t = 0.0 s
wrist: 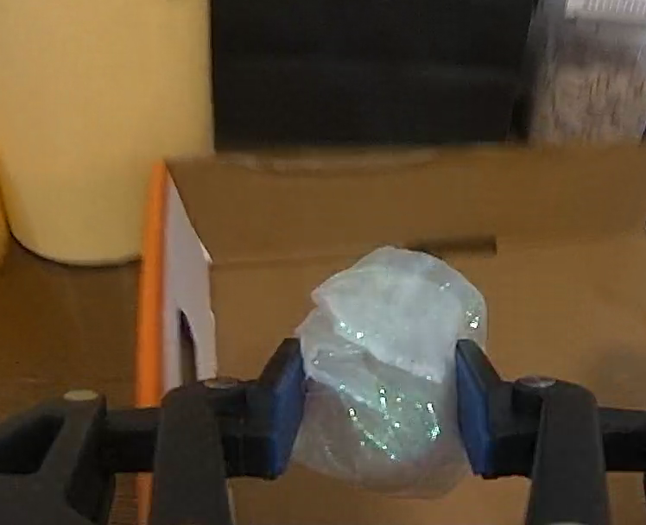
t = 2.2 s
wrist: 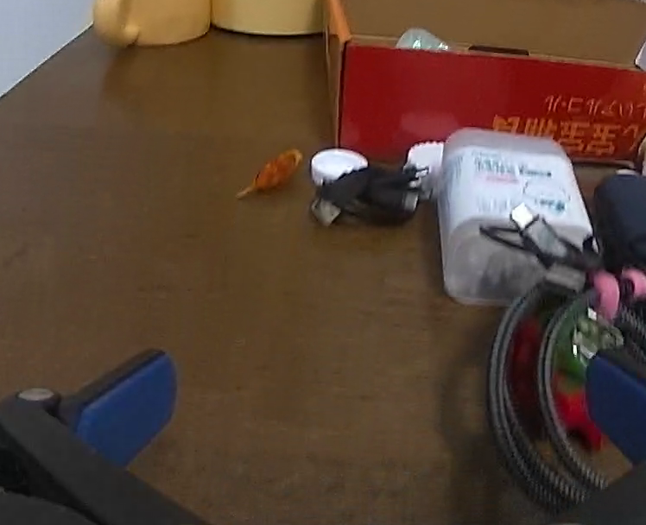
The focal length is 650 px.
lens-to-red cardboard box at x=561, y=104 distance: 349 mm
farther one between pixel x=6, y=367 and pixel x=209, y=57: pixel x=209, y=57
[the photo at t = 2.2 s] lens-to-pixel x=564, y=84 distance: 340 mm
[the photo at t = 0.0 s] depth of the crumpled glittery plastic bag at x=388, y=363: 138 mm
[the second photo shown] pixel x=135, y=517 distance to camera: 69 mm
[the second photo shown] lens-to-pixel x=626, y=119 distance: 356 mm
